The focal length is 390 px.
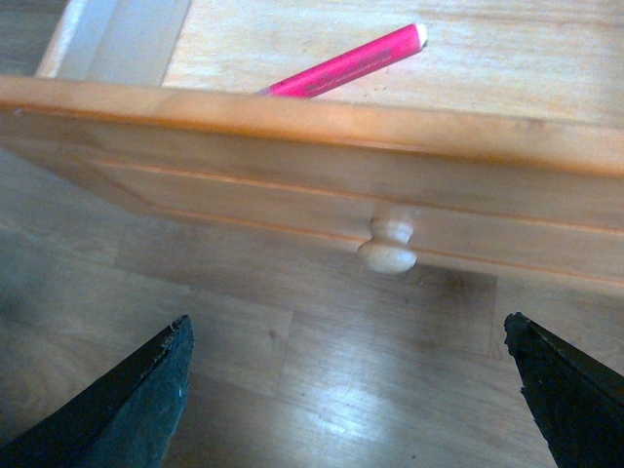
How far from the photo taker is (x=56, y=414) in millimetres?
67

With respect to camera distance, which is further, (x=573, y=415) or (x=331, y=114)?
(x=331, y=114)

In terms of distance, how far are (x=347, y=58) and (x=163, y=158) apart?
0.450 ft

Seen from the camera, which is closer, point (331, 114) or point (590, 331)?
point (331, 114)

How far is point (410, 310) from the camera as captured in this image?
1.595ft

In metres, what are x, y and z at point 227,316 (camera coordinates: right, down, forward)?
(-0.115, 0.105, 0.524)

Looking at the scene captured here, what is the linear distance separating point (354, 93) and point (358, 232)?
0.097 metres

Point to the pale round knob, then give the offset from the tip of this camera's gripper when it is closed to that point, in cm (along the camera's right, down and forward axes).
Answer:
(389,247), offset (2.4, -1.9, 6.1)

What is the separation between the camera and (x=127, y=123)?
0.416 feet

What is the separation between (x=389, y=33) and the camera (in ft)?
0.762

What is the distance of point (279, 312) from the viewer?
20.22 inches

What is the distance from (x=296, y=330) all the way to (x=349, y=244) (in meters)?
0.307

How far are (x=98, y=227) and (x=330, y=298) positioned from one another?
382mm

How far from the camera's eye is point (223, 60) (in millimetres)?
259

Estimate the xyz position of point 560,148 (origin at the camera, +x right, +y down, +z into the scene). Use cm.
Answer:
(6.4, -2.3, 10.0)

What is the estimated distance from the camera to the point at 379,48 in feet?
0.755

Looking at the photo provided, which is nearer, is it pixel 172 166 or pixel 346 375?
pixel 172 166

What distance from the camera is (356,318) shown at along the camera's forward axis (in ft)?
1.622
